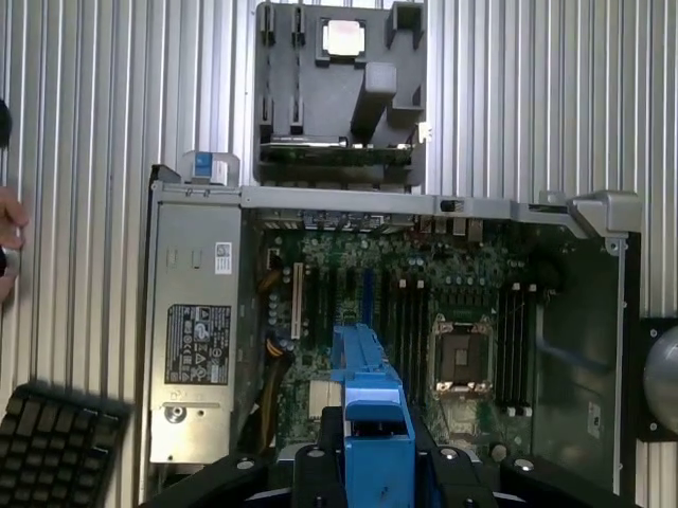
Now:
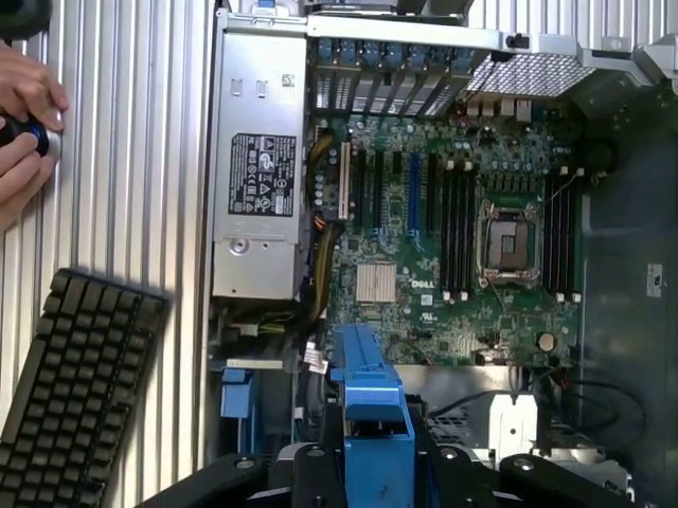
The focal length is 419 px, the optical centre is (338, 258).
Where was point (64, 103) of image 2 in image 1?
[22, 220]
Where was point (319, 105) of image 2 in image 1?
[271, 227]
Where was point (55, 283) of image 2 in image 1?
[10, 407]
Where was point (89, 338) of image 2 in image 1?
[44, 460]
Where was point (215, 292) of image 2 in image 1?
[152, 459]
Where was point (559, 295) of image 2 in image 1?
[511, 410]
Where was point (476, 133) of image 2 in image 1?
[430, 248]
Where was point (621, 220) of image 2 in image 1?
[568, 346]
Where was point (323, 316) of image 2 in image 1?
[272, 445]
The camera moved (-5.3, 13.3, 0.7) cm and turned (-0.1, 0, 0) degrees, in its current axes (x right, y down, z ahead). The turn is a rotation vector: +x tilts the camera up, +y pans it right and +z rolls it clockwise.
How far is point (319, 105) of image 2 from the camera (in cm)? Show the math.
In image 1: (271, 227)
Lens distortion: small
With the camera's turn undone = (271, 227) rotated by (0.1, 0, 0) degrees = (271, 226)
Disparity in y = 226 - 105 = 121 px
Pixels from centre = 226 - 258 = -32 px
Depth = (focal length * move down - pixels from centre * move ahead) / disparity = (419 * 13.3 - (-32) * 0.7) / 121 = (5572.7 - (-22.4)) / 121 = 5595.1 / 121 = 46.2 cm
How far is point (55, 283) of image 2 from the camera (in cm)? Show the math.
In image 1: (10, 407)
Lens distortion: small
With the camera's turn undone = (10, 407) rotated by (0.1, 0, 0) degrees = (10, 406)
Disparity in y = 406 - 283 = 123 px
Pixels from centre = 406 - 258 = 148 px
Depth = (focal length * move down - pixels from centre * move ahead) / disparity = (419 * 13.3 - 148 * 0.7) / 123 = (5572.7 - 103.6) / 123 = 5469.1 / 123 = 44.5 cm
